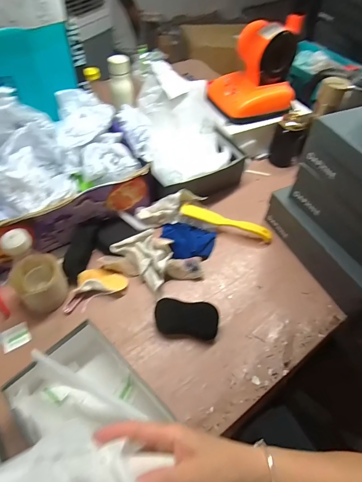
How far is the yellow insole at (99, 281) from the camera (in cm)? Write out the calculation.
Opposite edges: (77, 280), (129, 282)
Real span parallel to the image plane: about 10.6 cm
Apparent span = sqrt((129 - 77)^2 + (282 - 280)^2) = 52 px
Focal length: about 300 px
Depth = focal length * real span / apparent span = 300 * 10.6 / 52 = 61.2 cm
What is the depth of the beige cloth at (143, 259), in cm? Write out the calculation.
Opposite edges: (111, 245), (158, 290)
Real span parallel to the image plane: about 14.1 cm
Apparent span = sqrt((158 - 111)^2 + (290 - 245)^2) = 65 px
Depth = focal length * real span / apparent span = 300 * 14.1 / 65 = 65.1 cm
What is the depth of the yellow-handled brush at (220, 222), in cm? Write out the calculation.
Opposite edges: (180, 206), (272, 237)
Real span parallel to the image plane: about 22.8 cm
Apparent span = sqrt((272 - 180)^2 + (237 - 206)^2) = 97 px
Depth = focal length * real span / apparent span = 300 * 22.8 / 97 = 70.5 cm
